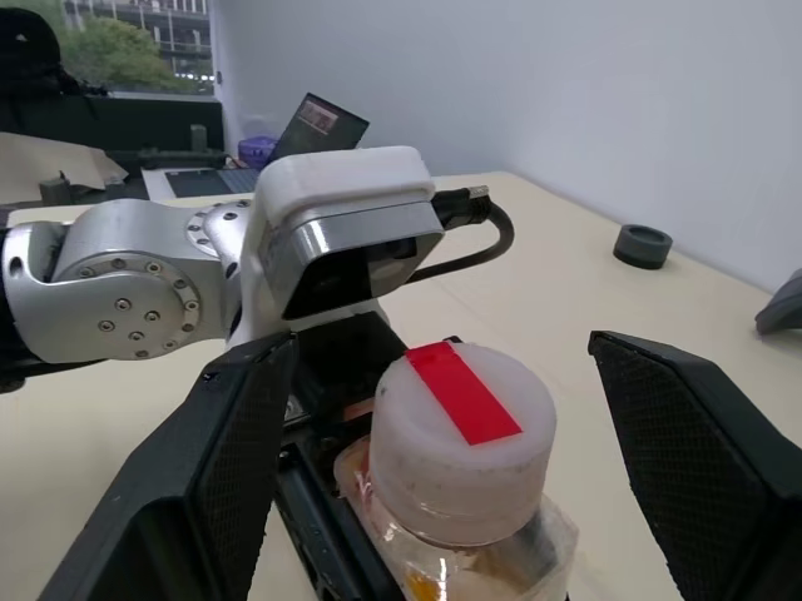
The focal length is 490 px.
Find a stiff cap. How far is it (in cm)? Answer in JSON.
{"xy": [464, 427], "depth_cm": 9.3}
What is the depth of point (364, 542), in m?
0.110
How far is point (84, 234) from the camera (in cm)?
17.9
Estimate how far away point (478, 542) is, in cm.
9.6
